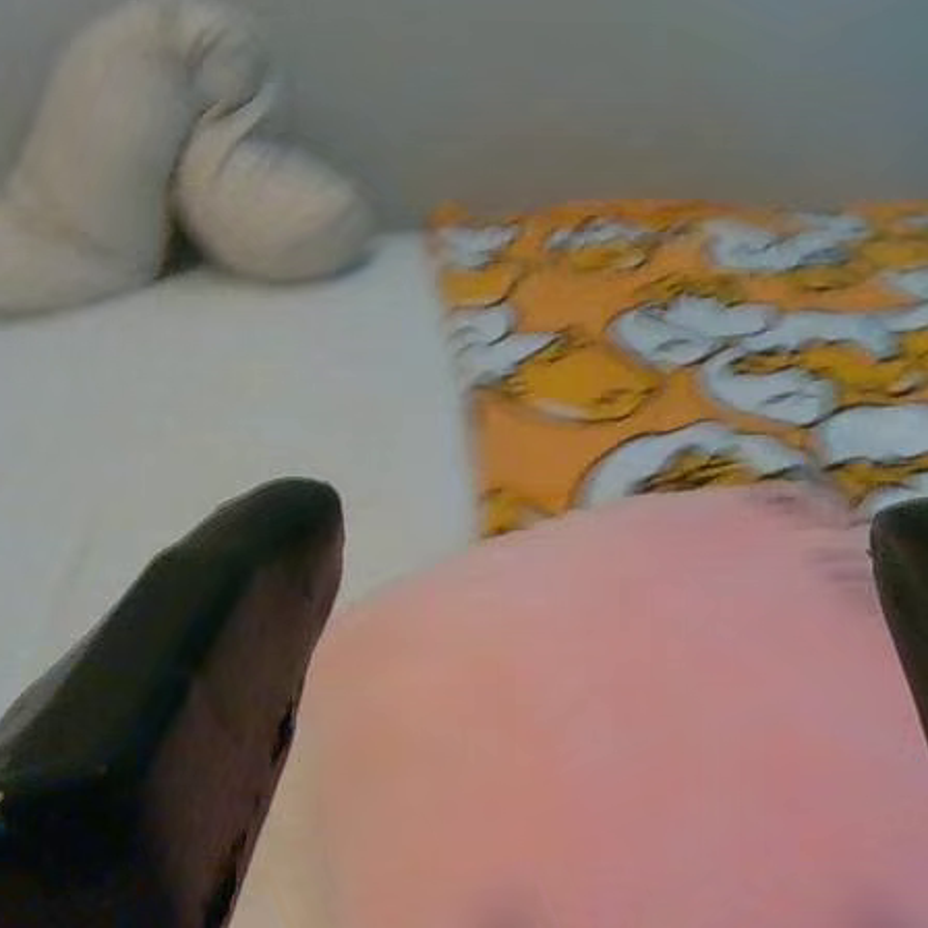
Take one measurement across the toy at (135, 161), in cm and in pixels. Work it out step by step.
True size ≈ 27.6 cm
Opposite edges: (117, 8), (150, 280)
Size in pixels = sqrt((150 - 117)^2 + (280 - 8)^2) = 274 px
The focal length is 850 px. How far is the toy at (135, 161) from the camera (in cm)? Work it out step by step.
Depth = focal length * true size / size in pixels = 850 * 27.6 / 274 = 85.6 cm
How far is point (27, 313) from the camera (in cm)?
86.7
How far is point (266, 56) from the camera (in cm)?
91.9
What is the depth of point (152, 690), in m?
0.06
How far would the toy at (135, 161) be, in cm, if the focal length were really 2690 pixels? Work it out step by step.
Depth = focal length * true size / size in pixels = 2690 * 27.6 / 274 = 271.0 cm
